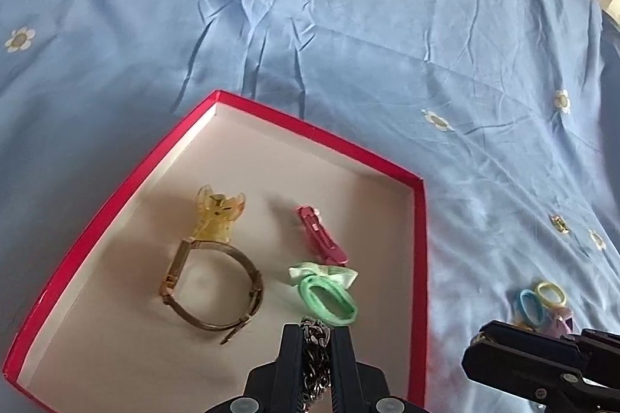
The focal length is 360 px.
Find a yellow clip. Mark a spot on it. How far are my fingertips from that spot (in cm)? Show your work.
Where the fingertips would meet: pixel (313, 339), depth ≈ 13.1 cm
Yellow clip: pixel (216, 210), depth ≈ 22.0 cm
Forward = object depth - fingertip depth = 22.0 - 13.1 = 8.9 cm
Right of the fingertips ≈ -6.1 cm
Down from the fingertips ≈ -5.6 cm
Straight-line distance = √(forward² + right² + down²) = √(8.9² + (-6.1)² + (-5.6)²) = 12.2 cm
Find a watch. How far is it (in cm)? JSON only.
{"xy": [213, 287], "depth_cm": 21.6}
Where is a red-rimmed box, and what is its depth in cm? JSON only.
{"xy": [417, 234], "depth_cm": 29.0}
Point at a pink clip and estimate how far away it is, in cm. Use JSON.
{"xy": [323, 234], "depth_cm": 26.3}
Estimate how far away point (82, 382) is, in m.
0.151
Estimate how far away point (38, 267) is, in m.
0.177
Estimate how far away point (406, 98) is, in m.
0.466
